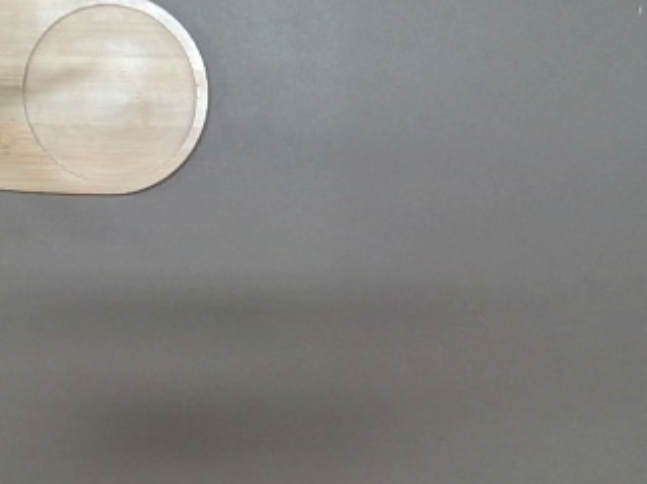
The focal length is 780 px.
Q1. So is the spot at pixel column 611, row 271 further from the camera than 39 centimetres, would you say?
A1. yes

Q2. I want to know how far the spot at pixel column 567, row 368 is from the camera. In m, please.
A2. approximately 0.598 metres

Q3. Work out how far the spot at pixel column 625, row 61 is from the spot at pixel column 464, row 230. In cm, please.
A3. approximately 15.6 centimetres

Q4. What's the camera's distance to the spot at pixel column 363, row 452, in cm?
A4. approximately 59.1 centimetres

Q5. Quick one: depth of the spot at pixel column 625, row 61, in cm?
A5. approximately 57.1 centimetres

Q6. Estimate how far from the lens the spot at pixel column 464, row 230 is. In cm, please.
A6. approximately 57.5 centimetres

